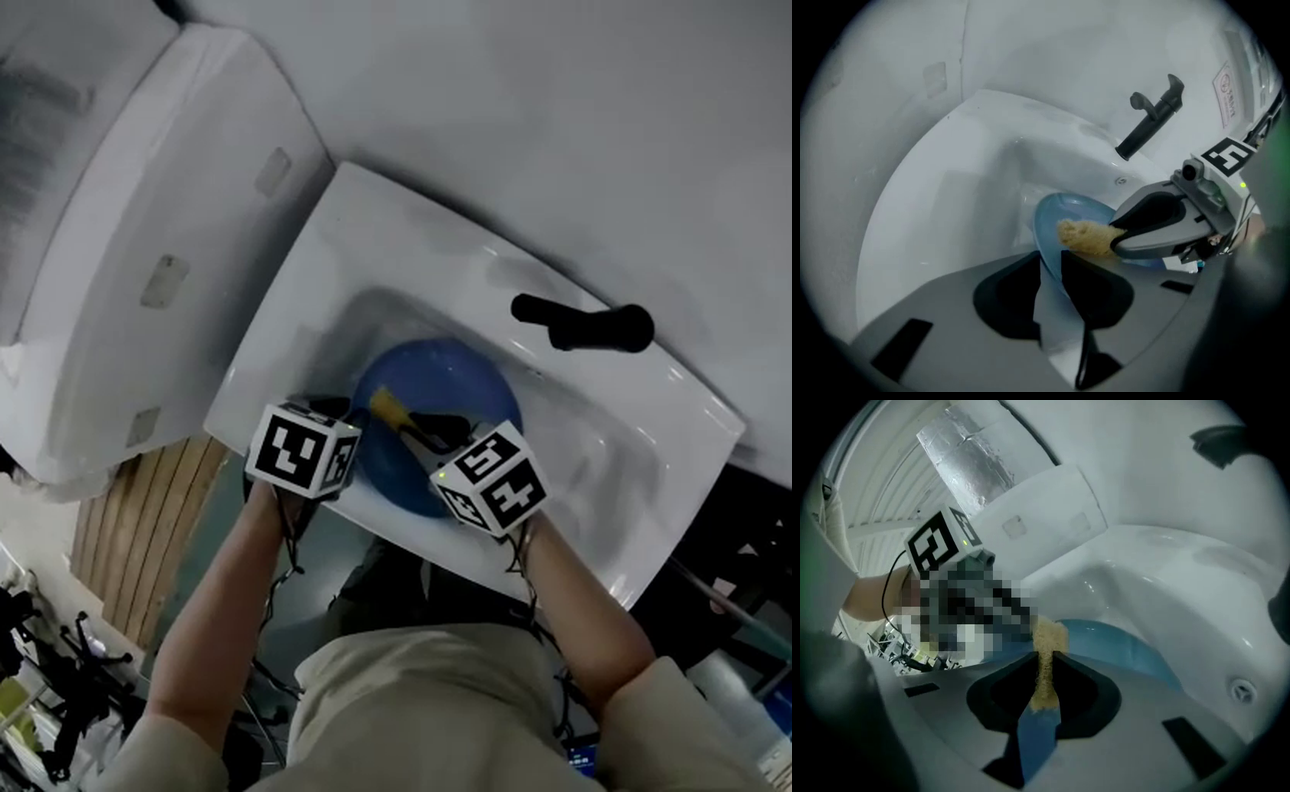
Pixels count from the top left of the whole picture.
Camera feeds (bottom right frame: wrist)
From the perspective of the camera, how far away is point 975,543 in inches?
4.66

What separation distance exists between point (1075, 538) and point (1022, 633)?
0.992ft

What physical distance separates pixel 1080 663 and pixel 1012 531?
33.4 cm

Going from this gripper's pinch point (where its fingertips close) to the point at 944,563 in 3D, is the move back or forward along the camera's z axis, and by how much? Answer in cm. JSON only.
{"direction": "back", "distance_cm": 2.5}

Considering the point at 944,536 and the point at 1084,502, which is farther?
the point at 1084,502

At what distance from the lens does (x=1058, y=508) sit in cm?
27.6

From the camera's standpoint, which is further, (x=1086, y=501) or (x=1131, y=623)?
(x=1086, y=501)

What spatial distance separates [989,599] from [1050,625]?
0.078 meters

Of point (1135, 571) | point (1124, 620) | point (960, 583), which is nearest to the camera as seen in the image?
point (960, 583)

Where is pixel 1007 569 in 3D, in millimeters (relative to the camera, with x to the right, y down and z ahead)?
(-116, -79, 341)

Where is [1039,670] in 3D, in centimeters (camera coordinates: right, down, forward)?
(-0.6, 7.3, 10.2)

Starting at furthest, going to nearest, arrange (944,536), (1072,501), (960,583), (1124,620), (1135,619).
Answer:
1. (1072,501)
2. (1124,620)
3. (1135,619)
4. (960,583)
5. (944,536)

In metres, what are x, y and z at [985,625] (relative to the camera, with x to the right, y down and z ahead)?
(-0.070, 0.035, 0.125)

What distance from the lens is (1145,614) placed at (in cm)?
12.6

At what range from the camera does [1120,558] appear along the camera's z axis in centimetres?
15.9

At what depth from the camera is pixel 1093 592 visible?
8.32 inches

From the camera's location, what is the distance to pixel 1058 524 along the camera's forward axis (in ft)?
0.969

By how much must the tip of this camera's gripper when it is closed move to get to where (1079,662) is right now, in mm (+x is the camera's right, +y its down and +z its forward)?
(33, -1, -28)

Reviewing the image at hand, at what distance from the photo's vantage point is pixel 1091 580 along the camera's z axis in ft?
0.673

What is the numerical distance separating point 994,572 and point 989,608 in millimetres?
255

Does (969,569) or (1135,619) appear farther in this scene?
(1135,619)

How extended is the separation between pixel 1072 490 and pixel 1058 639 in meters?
0.369

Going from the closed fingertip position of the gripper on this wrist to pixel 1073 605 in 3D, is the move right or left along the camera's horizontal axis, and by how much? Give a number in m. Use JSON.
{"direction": "right", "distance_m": 0.061}

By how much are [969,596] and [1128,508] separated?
334mm

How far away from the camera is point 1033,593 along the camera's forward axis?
236 millimetres

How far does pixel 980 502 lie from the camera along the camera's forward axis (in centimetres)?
29.7

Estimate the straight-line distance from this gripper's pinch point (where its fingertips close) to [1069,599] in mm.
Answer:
134
